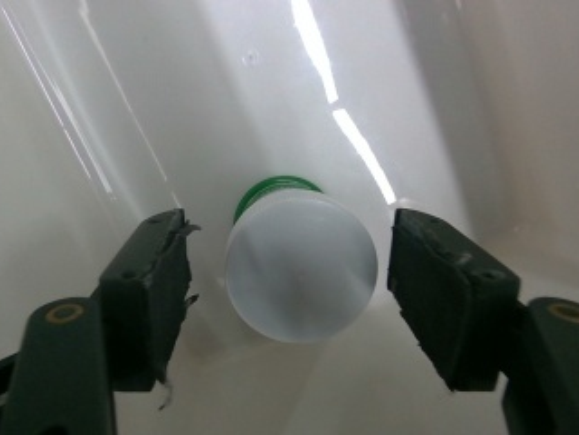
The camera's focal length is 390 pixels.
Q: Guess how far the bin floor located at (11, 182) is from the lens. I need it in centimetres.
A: Approximately 14.2 centimetres.
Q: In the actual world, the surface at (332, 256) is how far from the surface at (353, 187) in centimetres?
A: Approximately 6.3 centimetres.
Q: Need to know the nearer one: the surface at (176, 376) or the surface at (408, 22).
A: The surface at (408, 22).
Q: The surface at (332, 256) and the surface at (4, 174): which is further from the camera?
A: The surface at (4, 174).
